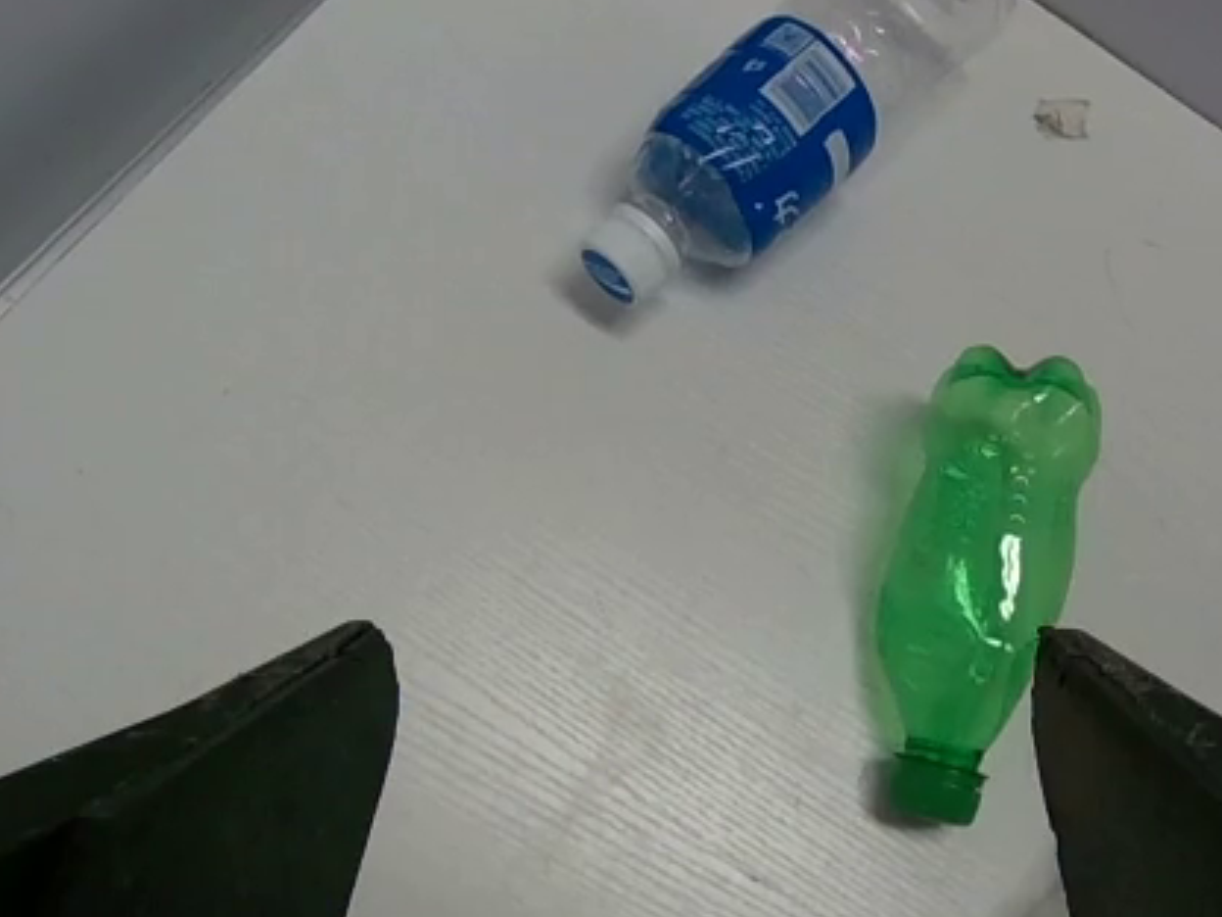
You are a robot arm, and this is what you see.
- To slide the green bottle at x=979, y=577 away from the centre of the photo, which side of it should I push, right or left?
- Left
- In image pixels, stepping by dx = x of the blue-labelled bottle at x=788, y=113 minus x of the green bottle at x=979, y=577 moves you which way, left or right?
- Left
- Trimming the image upward from its lower edge, which of the blue-labelled bottle at x=788, y=113 or the green bottle at x=979, y=577 is the first to be trimmed off?
- The green bottle
